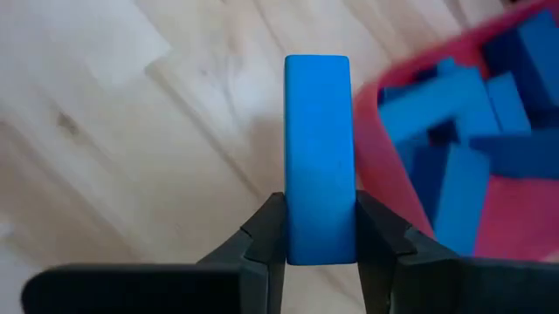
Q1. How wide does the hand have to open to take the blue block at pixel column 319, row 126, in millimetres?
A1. 23 millimeters.

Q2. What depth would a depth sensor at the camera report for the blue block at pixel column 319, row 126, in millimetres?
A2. 94 millimeters.

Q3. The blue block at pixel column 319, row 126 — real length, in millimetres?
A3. 69 millimeters.

